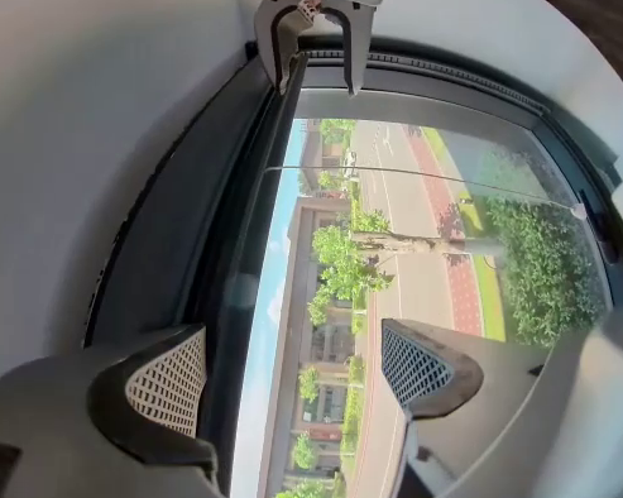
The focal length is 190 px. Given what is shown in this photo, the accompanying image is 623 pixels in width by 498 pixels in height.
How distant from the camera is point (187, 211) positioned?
0.09 metres

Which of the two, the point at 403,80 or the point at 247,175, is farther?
the point at 403,80

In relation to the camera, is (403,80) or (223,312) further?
(403,80)

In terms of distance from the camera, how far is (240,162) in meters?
0.11

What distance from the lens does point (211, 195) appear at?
9.5cm

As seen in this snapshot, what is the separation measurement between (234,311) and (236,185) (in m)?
0.07

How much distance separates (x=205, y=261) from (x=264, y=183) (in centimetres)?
5.4

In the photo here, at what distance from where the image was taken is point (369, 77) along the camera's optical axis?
1.067 ft

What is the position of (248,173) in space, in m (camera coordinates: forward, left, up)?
(0.103, 0.037, 0.044)

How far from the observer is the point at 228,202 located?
3.89 inches

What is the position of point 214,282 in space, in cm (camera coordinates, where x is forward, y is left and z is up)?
(8.4, 4.6, -1.7)

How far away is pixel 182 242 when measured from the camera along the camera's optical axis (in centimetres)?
8.1

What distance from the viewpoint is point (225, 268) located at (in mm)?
85

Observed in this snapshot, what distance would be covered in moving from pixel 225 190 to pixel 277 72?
0.14 metres

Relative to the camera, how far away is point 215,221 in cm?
9.4

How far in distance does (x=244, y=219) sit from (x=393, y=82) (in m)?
0.48

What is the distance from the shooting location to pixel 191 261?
3.30 inches

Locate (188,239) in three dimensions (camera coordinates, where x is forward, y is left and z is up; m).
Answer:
(0.084, 0.061, 0.004)

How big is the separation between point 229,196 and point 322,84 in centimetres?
40.7
